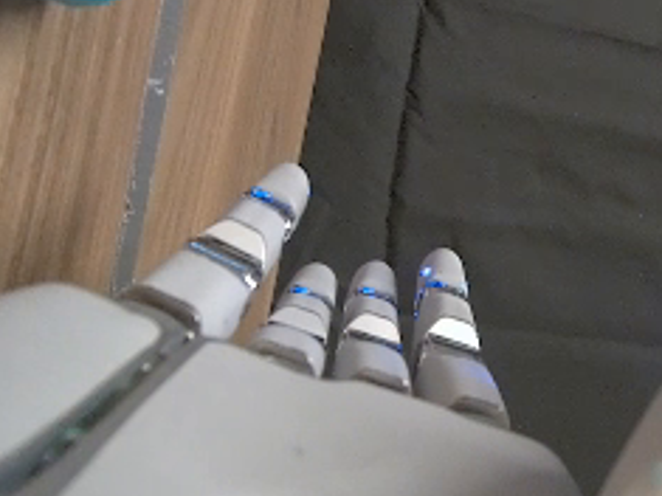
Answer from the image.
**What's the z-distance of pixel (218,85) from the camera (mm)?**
315 millimetres

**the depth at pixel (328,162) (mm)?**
597 millimetres

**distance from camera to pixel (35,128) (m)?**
0.195 metres

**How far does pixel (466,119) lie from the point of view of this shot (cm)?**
59.4 centimetres

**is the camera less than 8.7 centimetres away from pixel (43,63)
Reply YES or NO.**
NO

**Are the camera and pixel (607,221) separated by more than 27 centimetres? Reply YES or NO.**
YES

